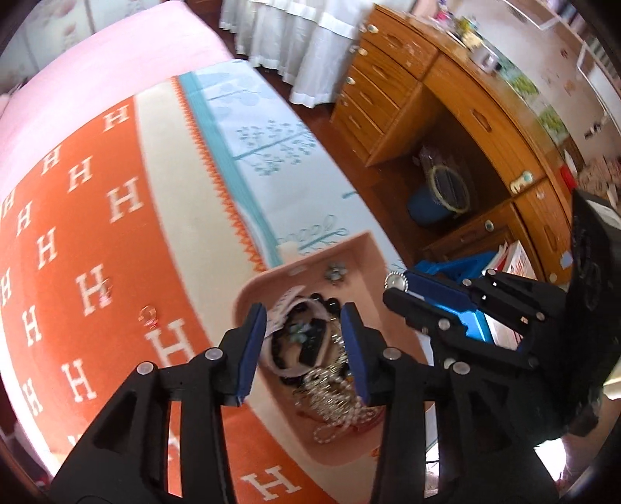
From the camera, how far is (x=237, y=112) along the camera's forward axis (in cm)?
28.5

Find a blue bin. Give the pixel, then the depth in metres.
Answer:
[431, 209], 0.967 metres

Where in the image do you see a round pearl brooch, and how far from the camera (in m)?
(396, 280), 0.160 m

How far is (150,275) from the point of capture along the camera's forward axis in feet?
0.65

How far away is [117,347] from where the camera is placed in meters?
0.17

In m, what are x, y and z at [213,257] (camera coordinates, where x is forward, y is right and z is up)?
(0.218, -0.088, -0.012)

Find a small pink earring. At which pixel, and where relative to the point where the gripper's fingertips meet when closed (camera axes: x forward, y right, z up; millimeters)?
(149, 315), offset (56, -149, -34)

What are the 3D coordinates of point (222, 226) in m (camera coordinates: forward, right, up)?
(0.229, -0.082, 0.018)

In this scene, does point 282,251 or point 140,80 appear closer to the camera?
point 282,251

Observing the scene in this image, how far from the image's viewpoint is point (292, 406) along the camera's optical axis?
180 millimetres

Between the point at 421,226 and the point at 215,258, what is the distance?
114.4cm

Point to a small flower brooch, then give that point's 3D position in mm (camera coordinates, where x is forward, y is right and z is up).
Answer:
(337, 271), at (223, 31, -26)

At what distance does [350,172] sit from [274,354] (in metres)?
1.08

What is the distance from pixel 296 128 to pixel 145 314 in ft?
0.93

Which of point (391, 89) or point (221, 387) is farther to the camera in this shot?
point (391, 89)

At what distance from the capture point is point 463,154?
0.95m

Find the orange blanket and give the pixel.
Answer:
[77,233]

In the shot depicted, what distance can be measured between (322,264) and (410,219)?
105.0cm

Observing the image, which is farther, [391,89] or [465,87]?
[391,89]

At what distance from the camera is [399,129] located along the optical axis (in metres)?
0.93

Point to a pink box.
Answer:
(365, 248)

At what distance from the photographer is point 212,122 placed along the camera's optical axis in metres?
0.27

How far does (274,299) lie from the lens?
0.21 meters
